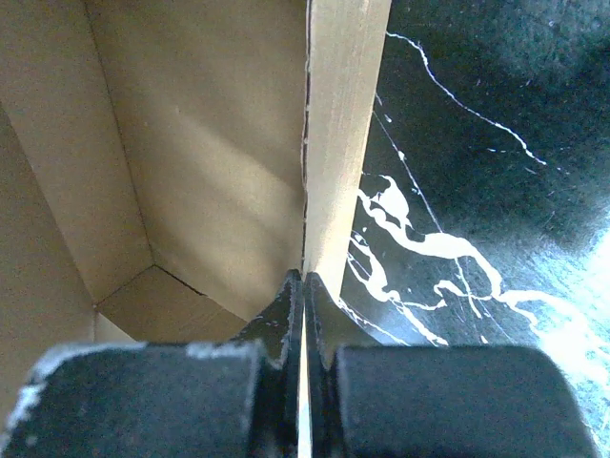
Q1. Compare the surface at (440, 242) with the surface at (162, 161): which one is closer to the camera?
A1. surface at (440, 242)

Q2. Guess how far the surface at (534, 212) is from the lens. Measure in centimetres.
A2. 12.4

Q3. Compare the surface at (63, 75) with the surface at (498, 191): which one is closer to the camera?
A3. surface at (498, 191)

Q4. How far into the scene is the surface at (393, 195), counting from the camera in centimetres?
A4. 15.7

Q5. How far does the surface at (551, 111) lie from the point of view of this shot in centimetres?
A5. 10.8

